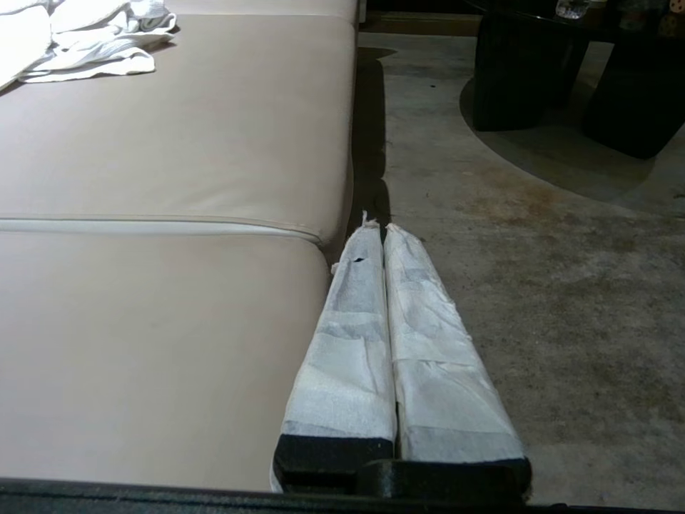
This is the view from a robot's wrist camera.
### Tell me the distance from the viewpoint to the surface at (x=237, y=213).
Approximately 50.3 centimeters

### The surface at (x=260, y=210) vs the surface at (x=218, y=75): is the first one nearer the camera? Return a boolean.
True

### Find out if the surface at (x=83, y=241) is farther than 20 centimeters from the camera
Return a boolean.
True

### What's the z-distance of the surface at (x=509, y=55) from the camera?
Approximately 131.7 centimeters

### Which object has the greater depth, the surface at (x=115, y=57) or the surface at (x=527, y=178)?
The surface at (x=527, y=178)

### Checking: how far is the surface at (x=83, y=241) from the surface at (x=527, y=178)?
Approximately 119.3 centimeters

